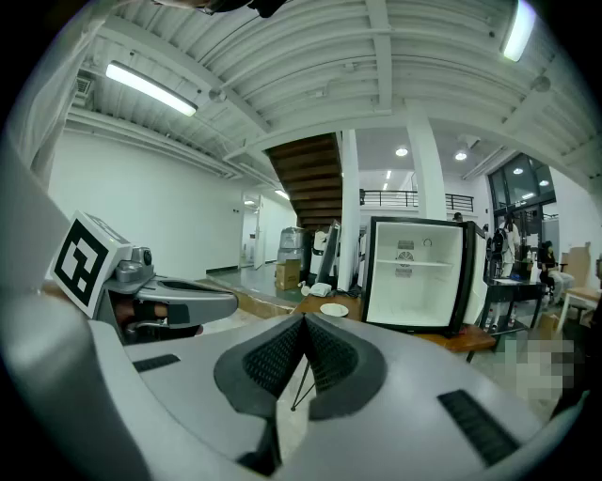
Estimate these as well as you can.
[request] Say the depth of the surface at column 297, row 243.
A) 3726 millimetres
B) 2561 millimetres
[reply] A
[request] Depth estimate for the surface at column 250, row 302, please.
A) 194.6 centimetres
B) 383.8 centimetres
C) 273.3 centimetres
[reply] C
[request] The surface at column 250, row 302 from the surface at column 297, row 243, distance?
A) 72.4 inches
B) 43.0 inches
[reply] A
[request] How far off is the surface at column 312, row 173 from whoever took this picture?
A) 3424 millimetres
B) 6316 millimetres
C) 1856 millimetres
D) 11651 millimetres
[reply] A
